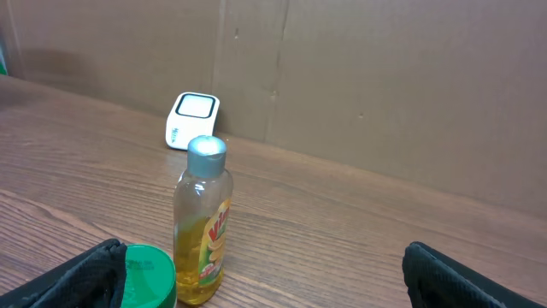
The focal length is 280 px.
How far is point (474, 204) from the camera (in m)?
0.557
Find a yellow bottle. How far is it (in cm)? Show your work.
Location: (206, 184)
Opposite edges: (174, 217), (226, 223)
Size in the image = √((226 − 174)² + (223 − 217)²) = 52 px
Real size ≈ 4.4 cm
Depth = focal length × real size / size in the image = 280 × 4.4 / 52 = 23.7 cm
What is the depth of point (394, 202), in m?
0.512
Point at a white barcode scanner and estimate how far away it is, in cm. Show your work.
Location: (192, 115)
Opposite edges: (168, 115), (213, 126)
Size in the image = √((213 − 168)² + (126 − 115)²) = 46 px
Real size ≈ 9.0 cm
Depth = focal length × real size / size in the image = 280 × 9.0 / 46 = 54.8 cm
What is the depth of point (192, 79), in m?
0.656
